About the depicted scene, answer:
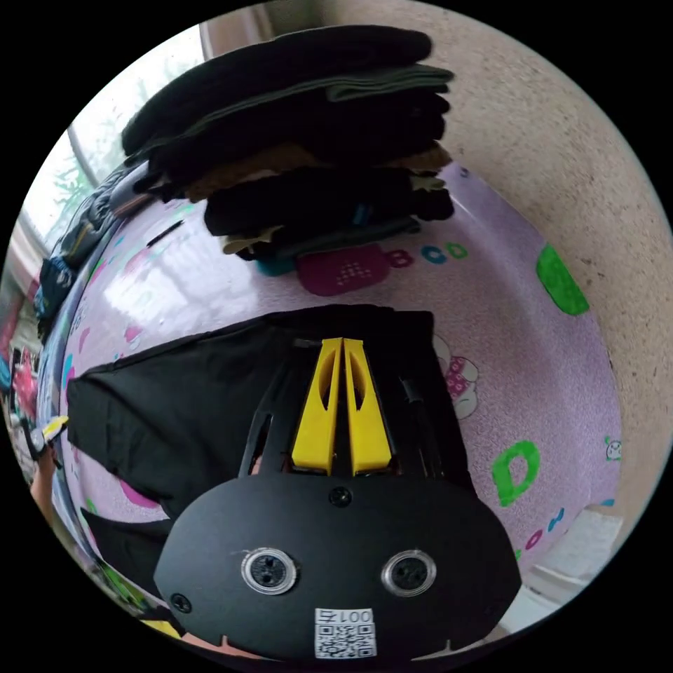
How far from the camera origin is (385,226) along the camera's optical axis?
243 millimetres

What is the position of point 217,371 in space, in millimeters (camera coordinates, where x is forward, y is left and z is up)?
(213, 147, -34)

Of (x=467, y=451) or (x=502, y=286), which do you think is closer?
(x=467, y=451)

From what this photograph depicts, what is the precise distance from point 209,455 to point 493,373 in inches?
13.42

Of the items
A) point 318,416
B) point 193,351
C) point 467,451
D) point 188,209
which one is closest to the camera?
point 318,416

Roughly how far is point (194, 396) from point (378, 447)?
0.241m

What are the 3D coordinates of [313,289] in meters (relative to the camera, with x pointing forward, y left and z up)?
(0.244, 0.031, 0.068)

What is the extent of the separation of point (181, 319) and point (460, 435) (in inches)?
15.90

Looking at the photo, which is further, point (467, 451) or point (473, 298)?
point (473, 298)

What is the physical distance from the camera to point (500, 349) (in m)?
0.198

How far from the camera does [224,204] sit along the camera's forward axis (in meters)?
0.167

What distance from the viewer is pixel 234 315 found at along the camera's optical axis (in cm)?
24.3

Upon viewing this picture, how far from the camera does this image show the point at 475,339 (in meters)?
0.205

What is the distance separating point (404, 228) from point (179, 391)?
0.387 m

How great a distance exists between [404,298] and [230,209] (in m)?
0.229

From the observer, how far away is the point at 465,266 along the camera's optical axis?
24.5cm

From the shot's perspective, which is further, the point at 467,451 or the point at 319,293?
the point at 319,293

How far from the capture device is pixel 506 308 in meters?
0.217

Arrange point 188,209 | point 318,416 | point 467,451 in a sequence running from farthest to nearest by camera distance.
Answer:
point 188,209
point 467,451
point 318,416

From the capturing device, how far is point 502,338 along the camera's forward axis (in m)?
0.202

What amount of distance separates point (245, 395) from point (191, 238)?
1.303ft

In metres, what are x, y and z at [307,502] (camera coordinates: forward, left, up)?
(0.042, 0.008, -0.042)

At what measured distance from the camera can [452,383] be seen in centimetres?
19.1
